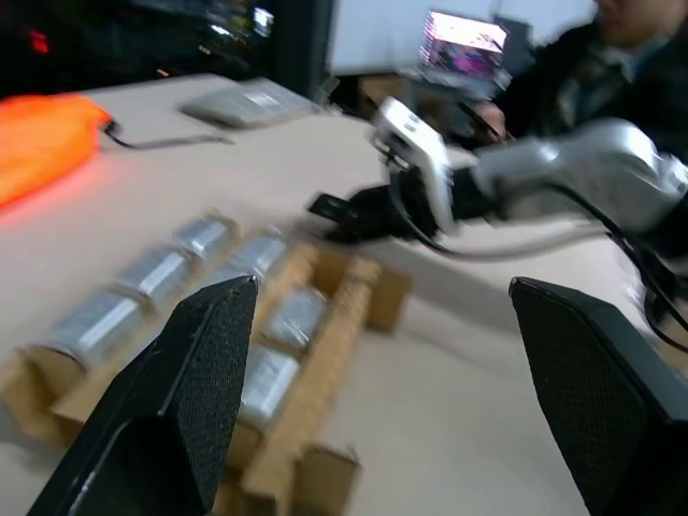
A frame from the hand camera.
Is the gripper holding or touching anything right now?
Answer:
No, the jaws are open with nothing gripped between them.
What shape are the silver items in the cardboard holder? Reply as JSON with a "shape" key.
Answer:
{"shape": "cylindrical"}
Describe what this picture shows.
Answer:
A blurry wrist-camera view past two open black gripper fingers shows a pale table with silver cylinders in a cardboard holder, a bright orange item, another robot arm, and a person near a laptop in the background.
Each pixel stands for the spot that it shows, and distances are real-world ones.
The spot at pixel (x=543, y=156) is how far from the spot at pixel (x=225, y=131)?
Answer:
Roughly 46.9 cm in a straight line.
